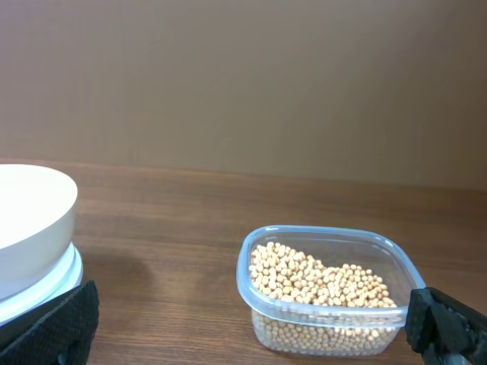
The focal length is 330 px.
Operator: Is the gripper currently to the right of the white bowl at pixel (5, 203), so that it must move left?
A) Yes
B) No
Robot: A) Yes
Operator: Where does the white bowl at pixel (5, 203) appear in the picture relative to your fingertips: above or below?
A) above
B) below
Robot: A) above
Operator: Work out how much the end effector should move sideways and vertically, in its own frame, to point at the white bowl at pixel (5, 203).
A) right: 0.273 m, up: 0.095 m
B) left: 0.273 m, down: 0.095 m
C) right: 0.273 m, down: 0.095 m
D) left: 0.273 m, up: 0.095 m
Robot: B) left: 0.273 m, down: 0.095 m
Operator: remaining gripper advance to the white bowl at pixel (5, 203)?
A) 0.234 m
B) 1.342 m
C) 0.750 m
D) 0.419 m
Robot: A) 0.234 m
